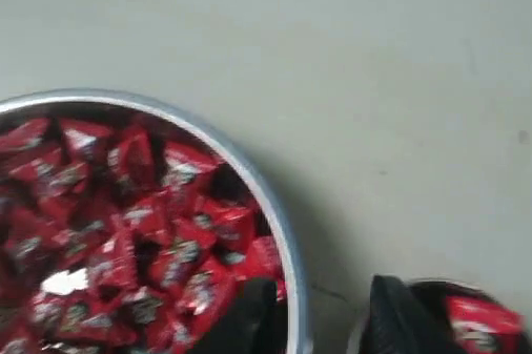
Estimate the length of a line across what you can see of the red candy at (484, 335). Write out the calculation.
Actual size ~ 2.4 cm
Edges: (450, 321), (515, 349)
Size in the image = sqrt((515 - 450)**2 + (349 - 321)**2) = 71 px
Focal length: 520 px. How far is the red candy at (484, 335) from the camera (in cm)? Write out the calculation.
Distance = focal length * actual size / size in the image = 520 * 2.4 / 71 = 17.6 cm
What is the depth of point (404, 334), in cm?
8.9
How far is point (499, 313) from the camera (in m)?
0.19
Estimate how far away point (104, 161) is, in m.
0.28
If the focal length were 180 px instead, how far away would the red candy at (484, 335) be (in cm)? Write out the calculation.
Distance = focal length * actual size / size in the image = 180 * 2.4 / 71 = 6.1 cm
